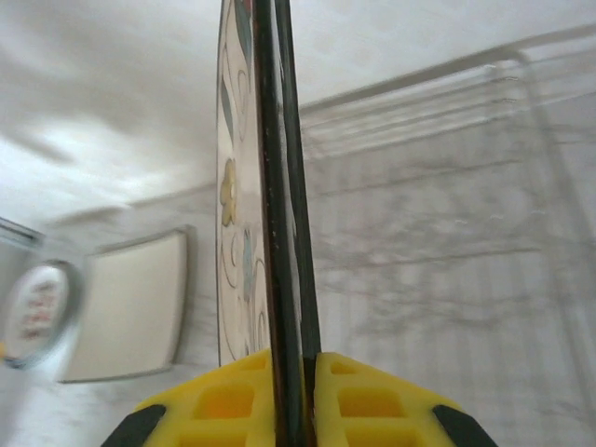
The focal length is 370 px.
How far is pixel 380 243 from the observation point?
0.470 metres

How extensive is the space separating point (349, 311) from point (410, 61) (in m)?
0.294

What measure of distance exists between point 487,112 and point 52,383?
0.792m

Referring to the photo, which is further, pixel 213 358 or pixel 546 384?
pixel 213 358

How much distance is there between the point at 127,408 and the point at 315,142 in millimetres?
476

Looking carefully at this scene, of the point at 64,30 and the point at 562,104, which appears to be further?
the point at 562,104

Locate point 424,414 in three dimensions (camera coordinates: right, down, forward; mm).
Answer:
(21, 32, 61)

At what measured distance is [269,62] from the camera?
70mm

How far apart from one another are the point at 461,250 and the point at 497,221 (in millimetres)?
53

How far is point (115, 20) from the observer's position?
354 mm

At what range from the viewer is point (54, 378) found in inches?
24.51

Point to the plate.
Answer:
[244,186]

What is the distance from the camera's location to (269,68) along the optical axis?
0.070 meters

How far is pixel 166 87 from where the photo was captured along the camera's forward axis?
0.434 m

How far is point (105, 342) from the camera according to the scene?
0.604 m

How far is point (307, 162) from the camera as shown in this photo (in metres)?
0.568

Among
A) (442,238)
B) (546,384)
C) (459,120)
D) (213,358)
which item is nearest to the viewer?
(546,384)

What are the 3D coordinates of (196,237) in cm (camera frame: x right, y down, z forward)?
(-17.0, 1.9, 61.3)
